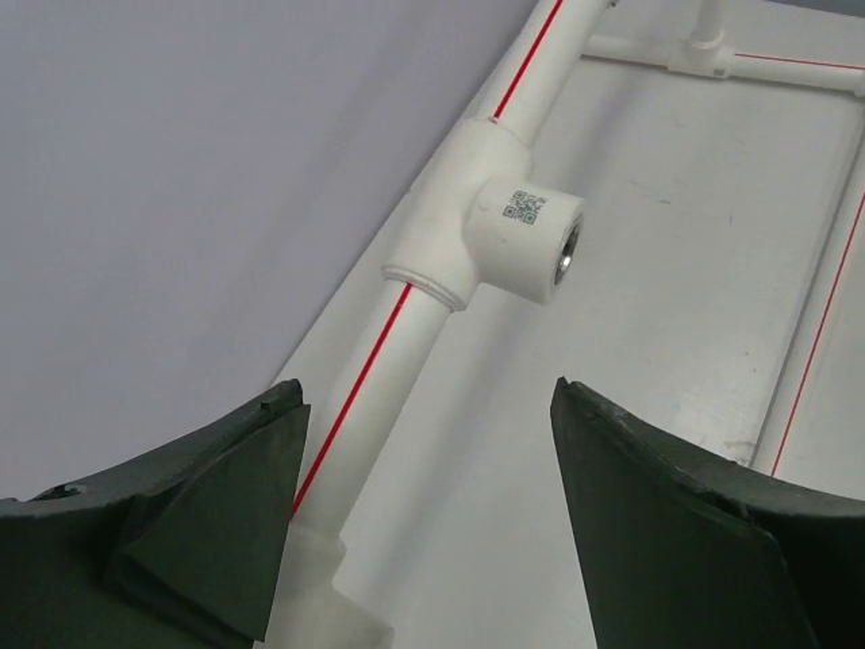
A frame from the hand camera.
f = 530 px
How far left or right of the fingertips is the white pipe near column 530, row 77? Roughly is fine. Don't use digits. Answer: Right: four centimetres
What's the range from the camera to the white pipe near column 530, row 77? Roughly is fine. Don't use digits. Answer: Nineteen centimetres
